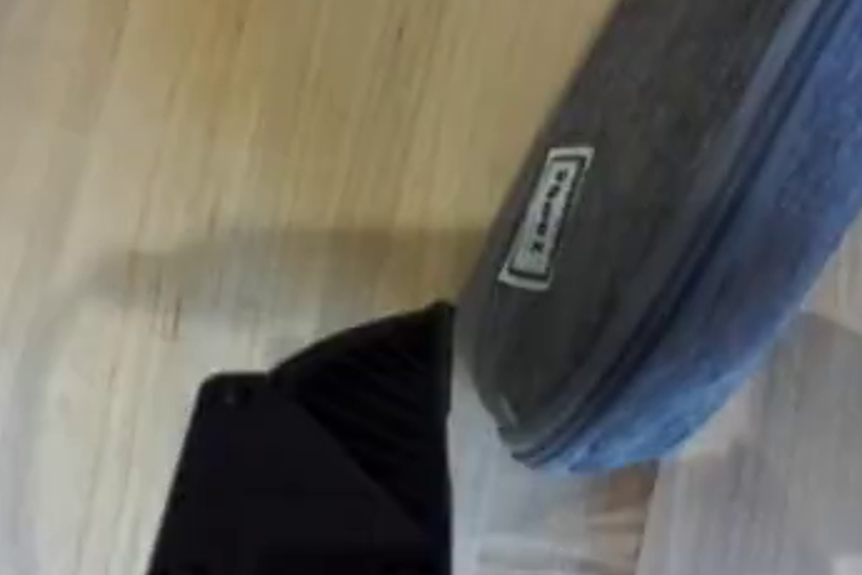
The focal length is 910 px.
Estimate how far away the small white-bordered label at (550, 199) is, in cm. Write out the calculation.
Physical span ≈ 3.8 cm
Opposite edges: (521, 289), (567, 149)
Span in pixels = √((567 - 521)² + (289 - 149)²) = 147 px
Depth = focal length · physical span / span in pixels = 910 · 3.8 / 147 = 23.5 cm
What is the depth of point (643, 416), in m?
0.210
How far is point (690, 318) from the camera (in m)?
0.201
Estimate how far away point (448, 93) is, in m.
0.273
